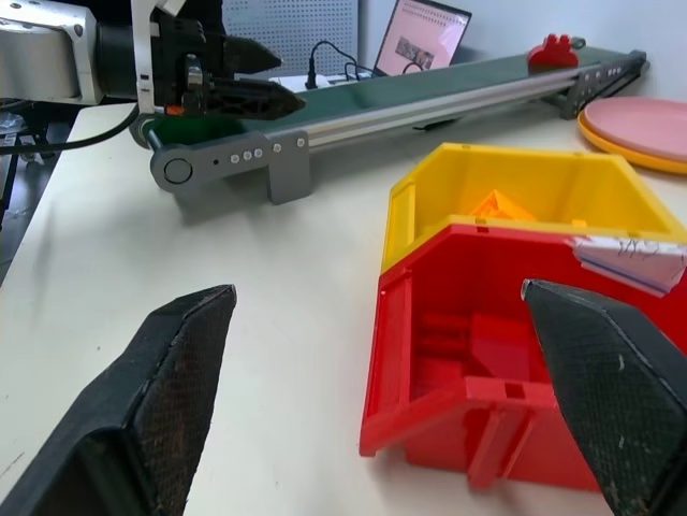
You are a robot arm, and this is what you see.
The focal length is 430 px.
Prompt: I want to know how far the spot at pixel 121,94 is from the camera.
Response: 29.3cm, roughly.

Prompt: I'd like the distance from the camera to the spot at pixel 190,26.
Response: Roughly 27.6cm.

Prompt: Give the 3D distance separating the spot at pixel 400,374 and the spot at pixel 268,435.
Response: Approximately 7.8cm.

Prompt: How much distance lies between the spot at pixel 321,459 and the spot at pixel 190,26, point to point?
Response: Around 27.6cm.

